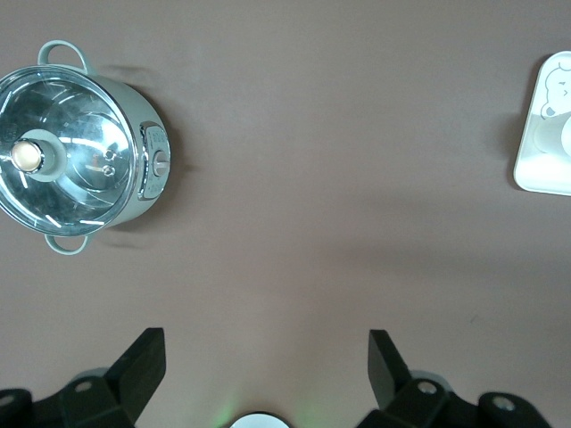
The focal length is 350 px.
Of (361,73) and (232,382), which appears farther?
(232,382)

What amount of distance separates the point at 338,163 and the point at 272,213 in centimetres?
14.7

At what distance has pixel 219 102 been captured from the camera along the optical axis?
59.4 centimetres

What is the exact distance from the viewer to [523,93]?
1.840 feet

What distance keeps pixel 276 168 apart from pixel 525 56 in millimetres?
442

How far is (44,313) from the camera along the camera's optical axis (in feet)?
2.29

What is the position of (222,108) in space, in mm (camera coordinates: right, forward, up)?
(-113, 595, 189)

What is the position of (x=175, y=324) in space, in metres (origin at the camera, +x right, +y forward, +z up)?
(-0.224, 0.684, -0.211)

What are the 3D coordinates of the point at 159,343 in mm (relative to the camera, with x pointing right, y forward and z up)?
(-55, 147, -54)

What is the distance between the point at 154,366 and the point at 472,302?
2.105 feet

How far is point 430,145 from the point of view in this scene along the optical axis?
1.924 feet

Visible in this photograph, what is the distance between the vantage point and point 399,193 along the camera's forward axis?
605 mm

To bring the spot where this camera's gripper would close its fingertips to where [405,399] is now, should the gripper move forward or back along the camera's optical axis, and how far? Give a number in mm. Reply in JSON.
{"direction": "back", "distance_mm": 63}

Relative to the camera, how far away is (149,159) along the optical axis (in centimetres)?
50.9

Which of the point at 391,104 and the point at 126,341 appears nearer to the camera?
the point at 391,104

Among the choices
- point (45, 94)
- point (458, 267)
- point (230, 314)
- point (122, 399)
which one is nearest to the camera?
point (122, 399)

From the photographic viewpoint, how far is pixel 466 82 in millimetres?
563

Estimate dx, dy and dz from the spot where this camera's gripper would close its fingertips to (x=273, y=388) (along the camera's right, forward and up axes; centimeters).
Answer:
(-2.0, 53.6, -28.5)

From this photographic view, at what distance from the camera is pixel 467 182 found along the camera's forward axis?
595 mm

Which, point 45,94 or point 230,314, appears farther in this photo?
point 230,314

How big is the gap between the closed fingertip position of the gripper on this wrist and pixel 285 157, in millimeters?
472

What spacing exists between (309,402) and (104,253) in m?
0.50

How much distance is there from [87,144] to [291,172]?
342 millimetres

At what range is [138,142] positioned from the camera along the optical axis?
1.617 ft

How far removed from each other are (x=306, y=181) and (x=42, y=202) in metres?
0.42

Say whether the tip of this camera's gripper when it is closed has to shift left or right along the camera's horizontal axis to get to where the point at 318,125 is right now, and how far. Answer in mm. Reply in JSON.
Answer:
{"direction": "right", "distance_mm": 61}

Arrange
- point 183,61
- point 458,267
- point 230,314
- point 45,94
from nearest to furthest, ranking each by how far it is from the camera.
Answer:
1. point 45,94
2. point 183,61
3. point 458,267
4. point 230,314
